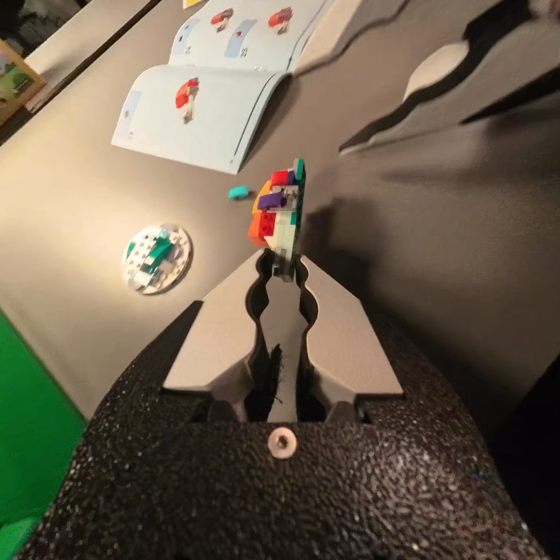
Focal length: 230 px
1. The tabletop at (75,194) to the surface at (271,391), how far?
Just about 28.9 centimeters.
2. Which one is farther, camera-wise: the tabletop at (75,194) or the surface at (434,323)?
It's the tabletop at (75,194).
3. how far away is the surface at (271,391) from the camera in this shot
14.7 centimeters from the camera.
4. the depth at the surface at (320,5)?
25.0 centimeters or so.
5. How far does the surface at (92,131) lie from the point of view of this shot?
28.3 centimeters or so.
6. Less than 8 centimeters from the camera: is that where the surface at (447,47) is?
nope
